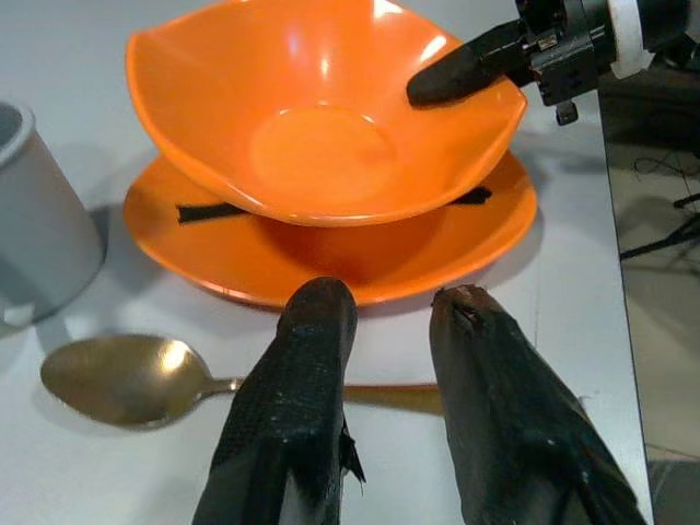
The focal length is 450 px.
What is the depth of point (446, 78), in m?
0.248
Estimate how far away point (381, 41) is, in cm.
28.5
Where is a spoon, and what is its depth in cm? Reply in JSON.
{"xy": [127, 376], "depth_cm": 18.4}
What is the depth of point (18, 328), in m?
0.207
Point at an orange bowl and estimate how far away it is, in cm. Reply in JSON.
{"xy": [329, 131], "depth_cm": 28.5}
